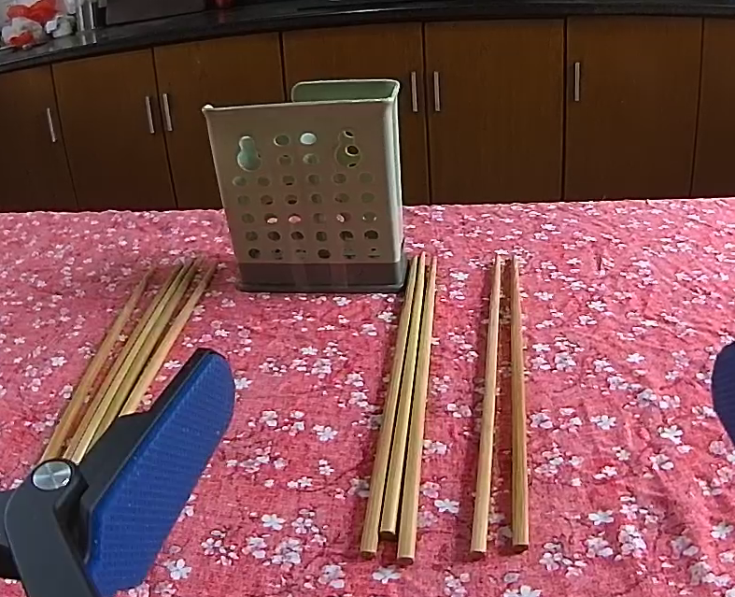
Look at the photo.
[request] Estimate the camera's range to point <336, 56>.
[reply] Roughly 1409mm.
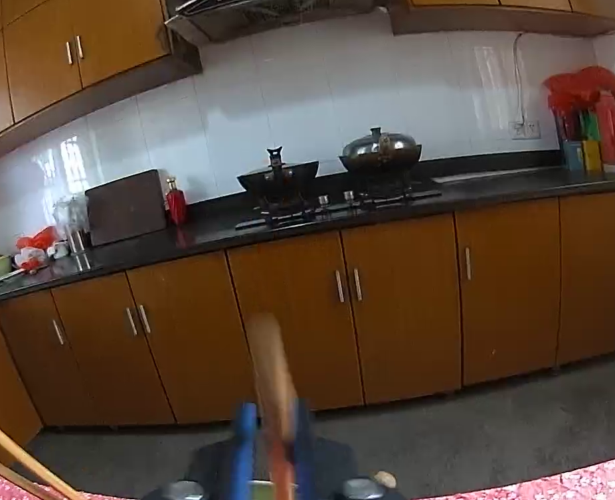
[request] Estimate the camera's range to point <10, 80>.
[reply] Roughly 1401mm.
